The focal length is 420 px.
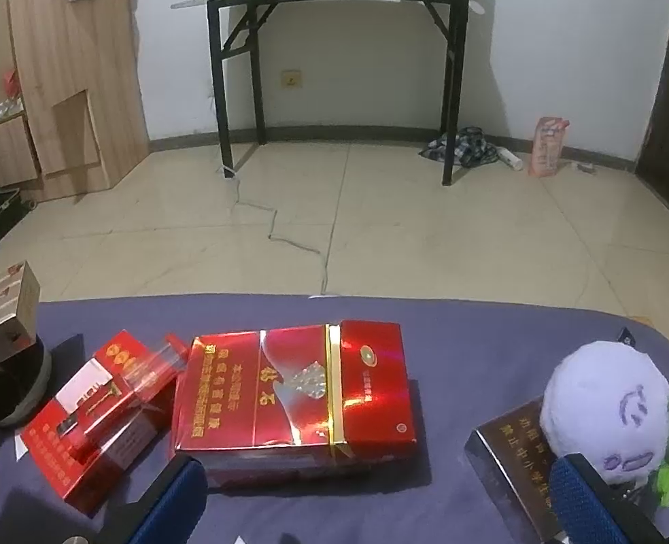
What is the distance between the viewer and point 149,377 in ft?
0.682

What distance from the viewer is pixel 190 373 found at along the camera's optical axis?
17.8 centimetres

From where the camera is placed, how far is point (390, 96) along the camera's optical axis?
6.233 feet

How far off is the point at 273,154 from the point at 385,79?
0.622m

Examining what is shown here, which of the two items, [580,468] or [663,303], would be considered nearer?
[580,468]

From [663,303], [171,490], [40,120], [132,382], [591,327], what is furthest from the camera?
[40,120]

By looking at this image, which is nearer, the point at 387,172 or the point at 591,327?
the point at 591,327

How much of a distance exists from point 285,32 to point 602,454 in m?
2.052

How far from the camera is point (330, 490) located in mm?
185

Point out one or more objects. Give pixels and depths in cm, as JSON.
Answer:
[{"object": "shiny dark brown box", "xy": [515, 484], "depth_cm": 14.5}, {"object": "pale lilac plush ball", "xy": [609, 409], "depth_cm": 12.5}, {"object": "glossy red box", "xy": [298, 396], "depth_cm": 16.3}]

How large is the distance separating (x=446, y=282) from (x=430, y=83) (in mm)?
1159

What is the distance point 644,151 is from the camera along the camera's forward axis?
1.782m

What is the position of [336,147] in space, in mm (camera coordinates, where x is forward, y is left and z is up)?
(1959, -3, 586)

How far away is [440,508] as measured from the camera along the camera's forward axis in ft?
0.564

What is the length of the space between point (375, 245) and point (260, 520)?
1134 mm

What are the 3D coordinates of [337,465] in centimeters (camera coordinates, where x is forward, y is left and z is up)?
(15.7, 0.0, -7.6)

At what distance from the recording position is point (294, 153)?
6.287 ft

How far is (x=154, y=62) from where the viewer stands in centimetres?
186.3
